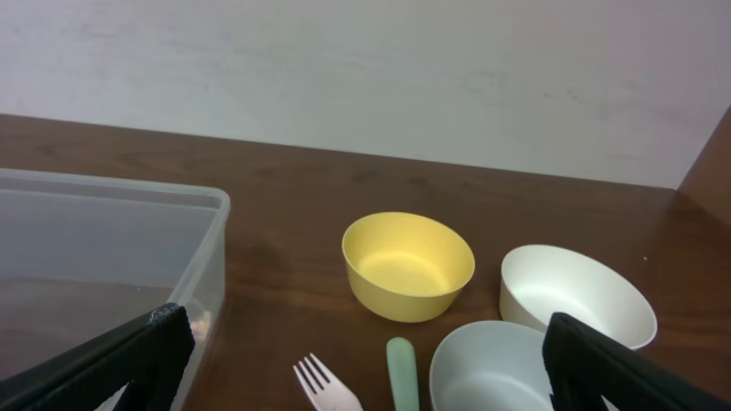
Depth-wise, the spot at 256,65 exceeds the spot at 369,285 by 9.1 inches.
Of the two, the spot at 471,265 and the spot at 328,238, the one nearest the camera is the spot at 471,265.
Comparing the spot at 72,89 and the spot at 548,316, the more distant object is the spot at 72,89.
From where the picture was taken, the spot at 238,363 is about 10.7 inches away.
